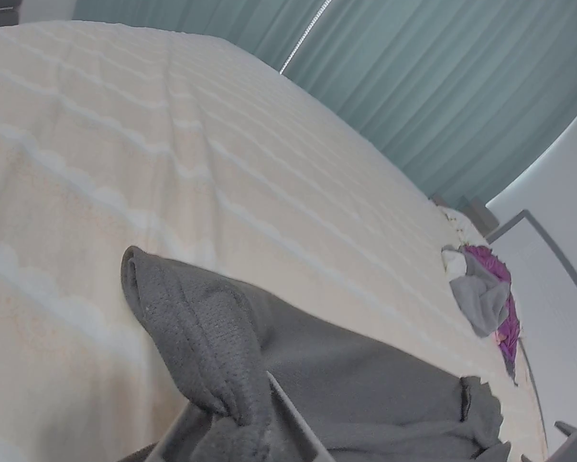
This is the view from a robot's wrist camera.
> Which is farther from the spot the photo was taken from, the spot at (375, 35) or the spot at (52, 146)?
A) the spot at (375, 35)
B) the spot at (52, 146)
A
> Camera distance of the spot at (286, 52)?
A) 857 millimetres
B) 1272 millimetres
B
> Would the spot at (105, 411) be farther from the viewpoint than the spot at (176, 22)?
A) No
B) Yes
A
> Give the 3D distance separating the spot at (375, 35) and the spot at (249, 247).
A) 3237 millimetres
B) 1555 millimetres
B
